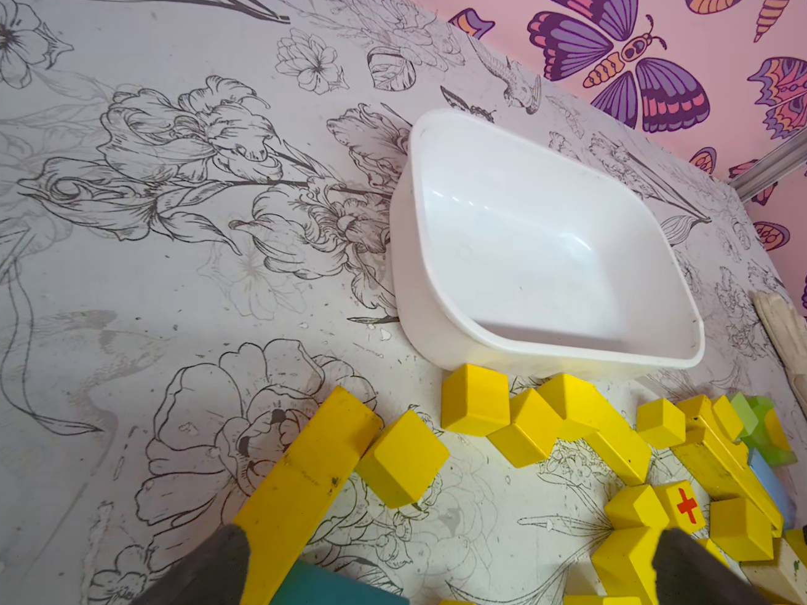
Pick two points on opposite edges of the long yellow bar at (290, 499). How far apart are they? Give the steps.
Actual size ≈ 3.0 cm
Opposite edges: (262, 481), (321, 520)
Apparent size = sqrt((321 - 262)^2 + (520 - 481)^2) = 71 px
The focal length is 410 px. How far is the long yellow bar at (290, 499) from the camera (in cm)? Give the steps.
Depth = focal length * actual size / apparent size = 410 * 3.0 / 71 = 17.3 cm
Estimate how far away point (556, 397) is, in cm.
27.5
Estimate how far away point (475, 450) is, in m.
0.250
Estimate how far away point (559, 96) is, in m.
0.539
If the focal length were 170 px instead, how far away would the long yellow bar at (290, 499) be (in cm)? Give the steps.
Depth = focal length * actual size / apparent size = 170 * 3.0 / 71 = 7.2 cm
